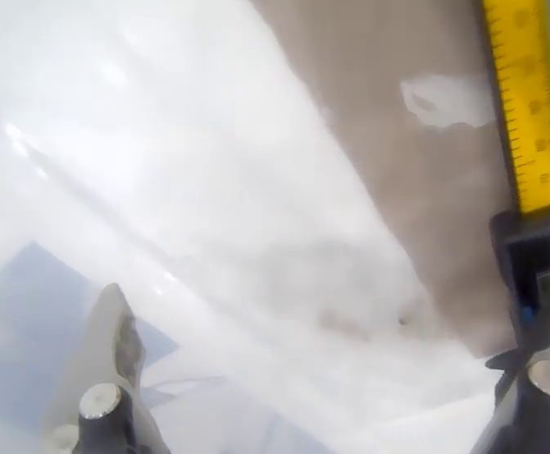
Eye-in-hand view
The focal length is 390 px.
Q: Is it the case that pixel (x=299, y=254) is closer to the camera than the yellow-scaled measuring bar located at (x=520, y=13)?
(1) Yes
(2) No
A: (2)
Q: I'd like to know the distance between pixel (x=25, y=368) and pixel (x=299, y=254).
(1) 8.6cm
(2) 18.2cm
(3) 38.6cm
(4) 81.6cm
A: (2)
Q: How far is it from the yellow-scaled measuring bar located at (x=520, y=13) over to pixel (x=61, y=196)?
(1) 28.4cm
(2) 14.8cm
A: (2)
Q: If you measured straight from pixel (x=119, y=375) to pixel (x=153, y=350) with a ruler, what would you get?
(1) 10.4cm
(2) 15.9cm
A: (1)
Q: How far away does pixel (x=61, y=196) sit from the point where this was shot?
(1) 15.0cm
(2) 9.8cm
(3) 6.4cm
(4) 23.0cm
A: (1)
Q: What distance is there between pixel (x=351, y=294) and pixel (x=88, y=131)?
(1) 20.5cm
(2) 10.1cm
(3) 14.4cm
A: (2)
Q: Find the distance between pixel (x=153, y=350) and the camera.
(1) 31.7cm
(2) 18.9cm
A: (2)
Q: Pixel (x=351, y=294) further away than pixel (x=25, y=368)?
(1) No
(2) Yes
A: (1)
